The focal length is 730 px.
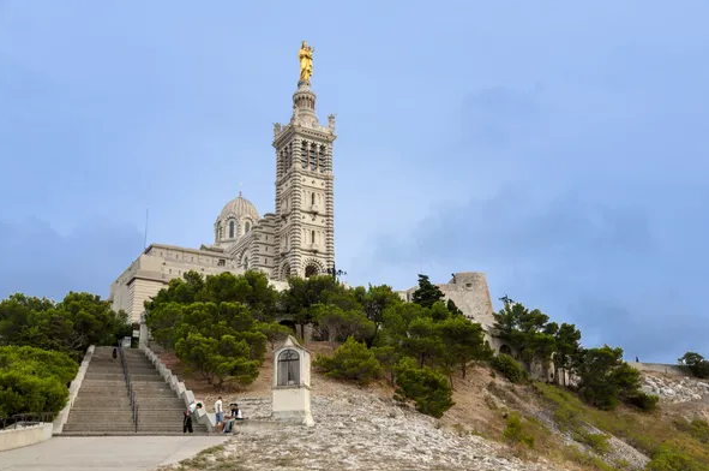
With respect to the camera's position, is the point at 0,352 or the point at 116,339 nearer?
the point at 0,352

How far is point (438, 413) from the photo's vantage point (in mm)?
34621

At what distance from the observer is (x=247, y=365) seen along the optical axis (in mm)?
32447

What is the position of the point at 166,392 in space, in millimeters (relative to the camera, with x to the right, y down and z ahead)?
(-7847, 6523, 30392)

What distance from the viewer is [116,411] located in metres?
26.4

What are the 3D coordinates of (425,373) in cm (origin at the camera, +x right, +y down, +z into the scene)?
(338, 656, 3484)

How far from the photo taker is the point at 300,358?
23.1 metres

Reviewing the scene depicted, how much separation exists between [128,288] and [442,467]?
4883 cm

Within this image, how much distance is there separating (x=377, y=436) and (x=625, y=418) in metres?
37.8

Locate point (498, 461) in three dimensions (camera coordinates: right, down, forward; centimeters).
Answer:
(358, 563, 1819)

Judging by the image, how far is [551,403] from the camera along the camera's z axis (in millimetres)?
50390

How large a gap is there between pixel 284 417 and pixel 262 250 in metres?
50.0

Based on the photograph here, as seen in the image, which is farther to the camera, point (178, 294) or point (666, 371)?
point (666, 371)

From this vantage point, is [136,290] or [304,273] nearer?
[136,290]

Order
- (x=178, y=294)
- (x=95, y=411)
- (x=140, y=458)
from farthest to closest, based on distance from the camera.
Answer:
(x=178, y=294) > (x=95, y=411) > (x=140, y=458)

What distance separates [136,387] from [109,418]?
18.0 ft

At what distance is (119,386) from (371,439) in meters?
15.5

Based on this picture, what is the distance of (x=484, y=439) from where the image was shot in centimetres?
2780

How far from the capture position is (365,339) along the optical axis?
47.0 meters

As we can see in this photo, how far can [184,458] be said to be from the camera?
15608mm

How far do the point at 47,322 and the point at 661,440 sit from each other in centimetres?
3785

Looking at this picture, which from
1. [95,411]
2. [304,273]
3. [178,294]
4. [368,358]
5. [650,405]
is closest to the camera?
[95,411]

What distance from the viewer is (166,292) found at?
47963mm
